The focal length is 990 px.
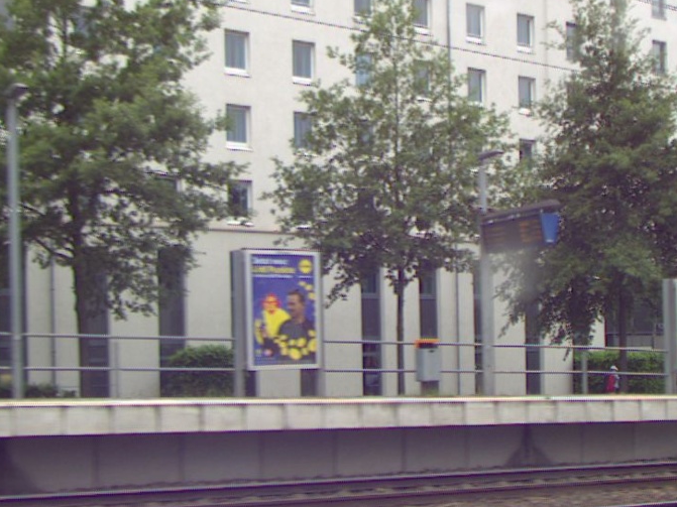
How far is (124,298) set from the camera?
113 ft

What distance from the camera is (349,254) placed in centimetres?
2939

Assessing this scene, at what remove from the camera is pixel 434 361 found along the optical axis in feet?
56.9

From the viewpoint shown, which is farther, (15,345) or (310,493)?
(15,345)

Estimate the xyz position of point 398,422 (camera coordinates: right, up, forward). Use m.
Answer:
(0.90, -2.49, 15.04)

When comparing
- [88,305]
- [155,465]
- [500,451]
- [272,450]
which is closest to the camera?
[155,465]

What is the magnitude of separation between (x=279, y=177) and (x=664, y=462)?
79.9 feet

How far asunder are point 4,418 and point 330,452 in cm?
492

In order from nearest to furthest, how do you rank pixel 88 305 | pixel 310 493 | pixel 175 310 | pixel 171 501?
1. pixel 171 501
2. pixel 310 493
3. pixel 88 305
4. pixel 175 310

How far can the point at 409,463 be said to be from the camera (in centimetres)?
1511

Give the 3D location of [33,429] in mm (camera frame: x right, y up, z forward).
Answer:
(-3855, -2147, 12354)

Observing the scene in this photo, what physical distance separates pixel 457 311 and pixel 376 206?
981 centimetres

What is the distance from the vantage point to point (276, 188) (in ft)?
102

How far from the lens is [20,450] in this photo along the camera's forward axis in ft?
40.2

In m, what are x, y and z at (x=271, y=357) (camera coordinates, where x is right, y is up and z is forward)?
(-1.08, -1.63, 16.01)

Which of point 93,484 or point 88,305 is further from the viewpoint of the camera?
point 88,305

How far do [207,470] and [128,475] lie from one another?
1.11 metres

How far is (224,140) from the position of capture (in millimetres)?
37187

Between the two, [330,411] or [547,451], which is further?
[547,451]

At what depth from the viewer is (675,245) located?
33501 mm

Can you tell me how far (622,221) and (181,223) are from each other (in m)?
14.9

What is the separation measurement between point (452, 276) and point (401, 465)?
27.5 m

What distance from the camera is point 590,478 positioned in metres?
13.1
